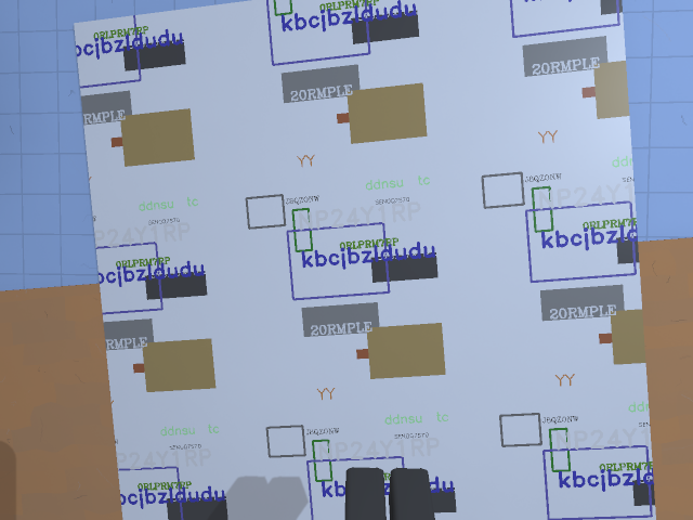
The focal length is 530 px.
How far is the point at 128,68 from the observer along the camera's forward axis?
0.212 metres

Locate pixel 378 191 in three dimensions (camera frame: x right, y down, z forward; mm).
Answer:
(12, -26, 203)

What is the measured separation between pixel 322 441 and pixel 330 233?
3.24 inches

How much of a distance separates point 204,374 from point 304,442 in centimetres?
4.9

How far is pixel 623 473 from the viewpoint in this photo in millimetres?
197

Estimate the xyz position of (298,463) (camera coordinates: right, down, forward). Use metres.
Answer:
(-0.019, 0.081, 0.210)

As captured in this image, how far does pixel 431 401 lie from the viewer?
0.204m

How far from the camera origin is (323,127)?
0.204 meters

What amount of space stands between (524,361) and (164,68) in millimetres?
181

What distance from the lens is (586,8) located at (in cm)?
19.2

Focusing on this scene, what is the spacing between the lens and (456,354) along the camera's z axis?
20.2 centimetres

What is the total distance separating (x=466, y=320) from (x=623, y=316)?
0.189ft

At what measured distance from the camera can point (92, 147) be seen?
0.214 m

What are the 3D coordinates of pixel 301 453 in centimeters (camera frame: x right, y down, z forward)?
(-1.8, 7.7, 21.0)

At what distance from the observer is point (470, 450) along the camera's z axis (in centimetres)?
20.3

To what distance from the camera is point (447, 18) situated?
19.7 cm

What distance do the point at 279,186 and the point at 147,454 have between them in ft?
0.399

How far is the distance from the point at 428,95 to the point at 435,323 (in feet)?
0.284
